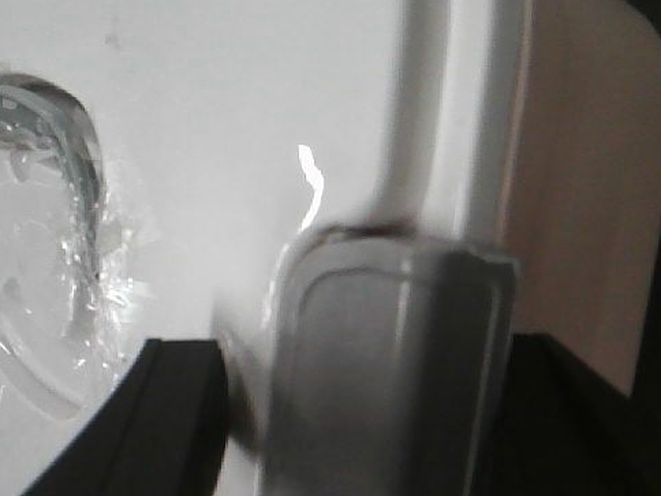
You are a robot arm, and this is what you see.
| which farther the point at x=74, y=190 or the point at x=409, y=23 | The point at x=74, y=190 |
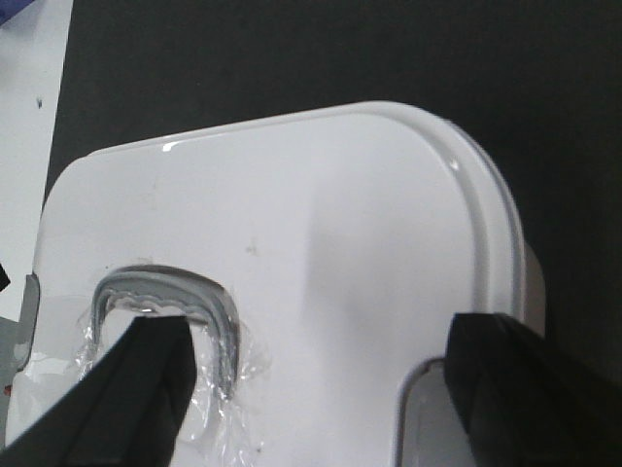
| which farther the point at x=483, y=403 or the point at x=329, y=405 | The point at x=329, y=405 |
